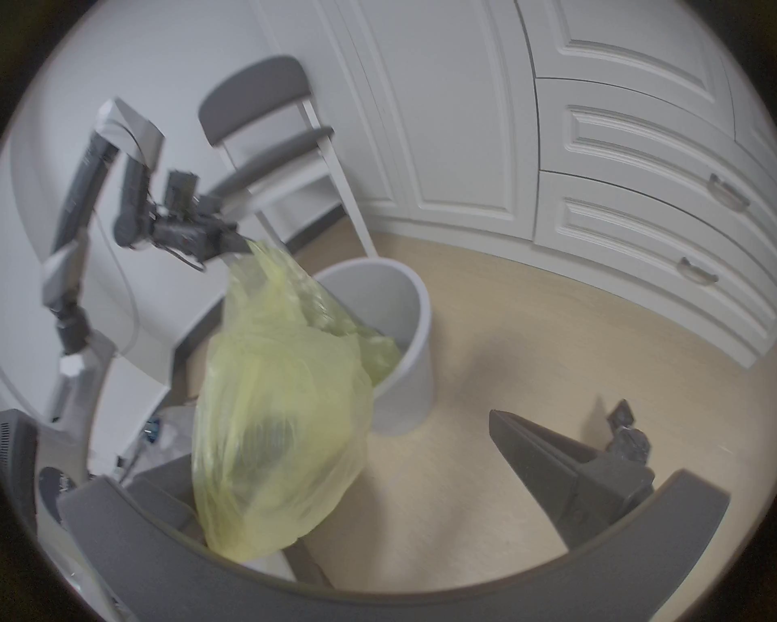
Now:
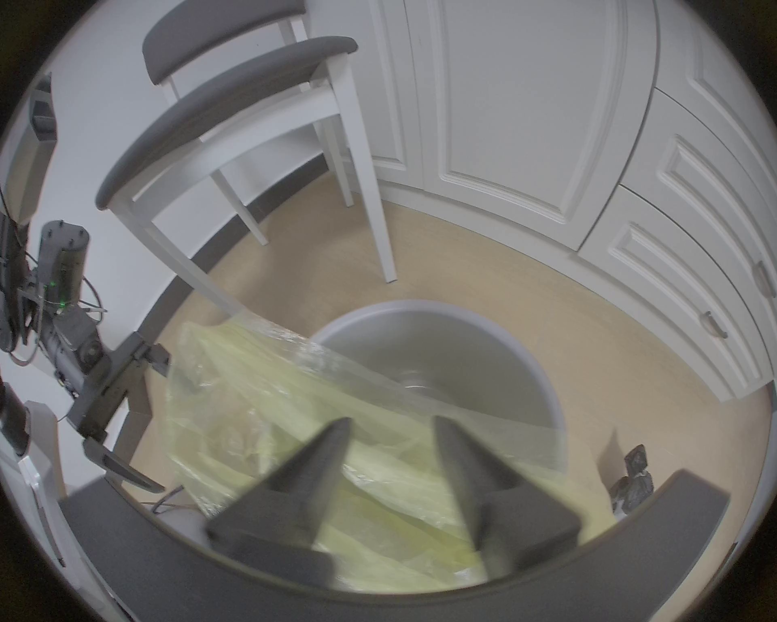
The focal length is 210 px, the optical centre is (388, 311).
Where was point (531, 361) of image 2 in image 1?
[413, 274]
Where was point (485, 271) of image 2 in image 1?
[460, 272]
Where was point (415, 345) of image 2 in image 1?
[365, 291]
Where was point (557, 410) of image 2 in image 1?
[424, 294]
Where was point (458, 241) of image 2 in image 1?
[440, 254]
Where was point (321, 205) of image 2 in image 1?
[340, 241]
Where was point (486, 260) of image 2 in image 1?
[462, 264]
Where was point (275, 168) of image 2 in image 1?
[305, 213]
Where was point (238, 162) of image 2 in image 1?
[276, 208]
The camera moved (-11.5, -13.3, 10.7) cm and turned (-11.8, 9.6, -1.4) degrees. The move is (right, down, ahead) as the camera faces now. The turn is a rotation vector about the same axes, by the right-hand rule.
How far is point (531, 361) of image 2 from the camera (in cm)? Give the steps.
Match in image 1: (413, 274)
Lens distortion: too large to triangulate
Depth by eye ~ 13.5 cm
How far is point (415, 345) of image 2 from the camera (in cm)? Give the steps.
Match in image 1: (365, 291)
Lens distortion: small
With the camera's turn undone = (365, 291) rotated by (11.8, -9.6, 1.4) degrees = (328, 243)
Disparity in y = 243 - 345 = -102 px
Pixels from centre = 243 - 311 = -68 px
Depth = (focal length * move down - pixels from centre * move ahead) / disparity = (210 * (-13.3) - (-68) * 10.7) / (-102) = (-2793 - (-727.6)) / (-102) = -2065.4 / (-102) = 20.2 cm
